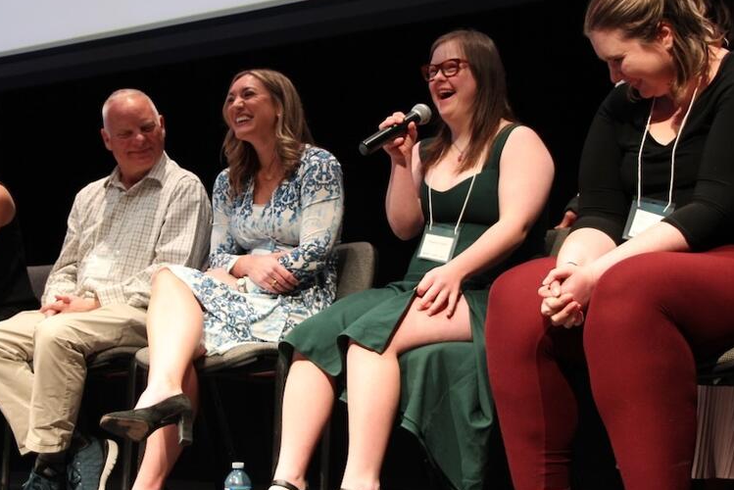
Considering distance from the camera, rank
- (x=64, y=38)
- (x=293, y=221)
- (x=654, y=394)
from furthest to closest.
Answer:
(x=64, y=38)
(x=293, y=221)
(x=654, y=394)

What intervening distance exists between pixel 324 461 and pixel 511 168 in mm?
740

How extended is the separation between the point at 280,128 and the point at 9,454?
1149 mm

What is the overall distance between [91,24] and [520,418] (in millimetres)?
2194

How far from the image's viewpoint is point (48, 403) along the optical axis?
9.35 feet

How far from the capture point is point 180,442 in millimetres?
2612

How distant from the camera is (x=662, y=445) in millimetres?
1778

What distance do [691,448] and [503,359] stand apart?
0.35 metres

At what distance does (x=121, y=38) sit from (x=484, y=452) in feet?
6.52

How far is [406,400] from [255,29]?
1.50 m

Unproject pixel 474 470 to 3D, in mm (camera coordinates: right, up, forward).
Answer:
(199, -418, 2239)

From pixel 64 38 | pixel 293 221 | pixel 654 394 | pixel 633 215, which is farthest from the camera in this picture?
pixel 64 38

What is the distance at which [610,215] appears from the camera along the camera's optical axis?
7.12 feet

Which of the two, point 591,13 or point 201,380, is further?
point 201,380

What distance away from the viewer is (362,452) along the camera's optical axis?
89.1 inches

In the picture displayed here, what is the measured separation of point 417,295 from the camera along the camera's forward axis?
239 centimetres

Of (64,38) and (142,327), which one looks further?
(64,38)

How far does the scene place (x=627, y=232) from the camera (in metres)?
2.11

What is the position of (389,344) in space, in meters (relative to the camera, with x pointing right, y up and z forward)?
(0.04, -0.19, 2.32)

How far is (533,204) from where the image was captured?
2.47 meters

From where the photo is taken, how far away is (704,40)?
207 cm

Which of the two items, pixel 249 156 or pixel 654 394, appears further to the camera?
pixel 249 156

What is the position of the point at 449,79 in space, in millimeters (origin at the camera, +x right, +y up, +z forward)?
(178, 358, 2593)
